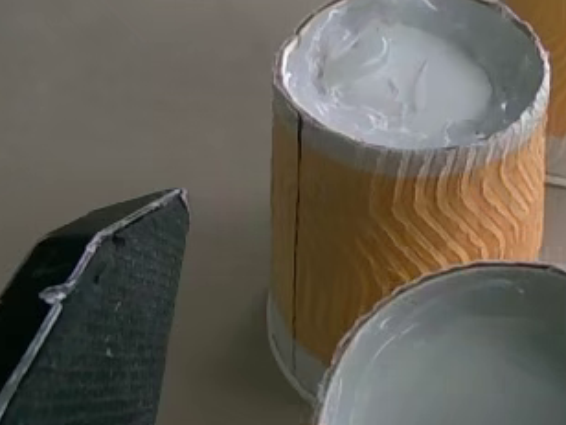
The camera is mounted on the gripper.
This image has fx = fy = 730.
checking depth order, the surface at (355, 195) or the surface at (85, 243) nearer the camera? surface at (85, 243)
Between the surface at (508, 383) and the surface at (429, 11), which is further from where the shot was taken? surface at (429, 11)
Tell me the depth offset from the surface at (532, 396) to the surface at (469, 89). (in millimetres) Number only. 39
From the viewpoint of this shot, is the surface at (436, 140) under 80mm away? no
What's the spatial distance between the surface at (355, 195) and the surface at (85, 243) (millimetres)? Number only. 64
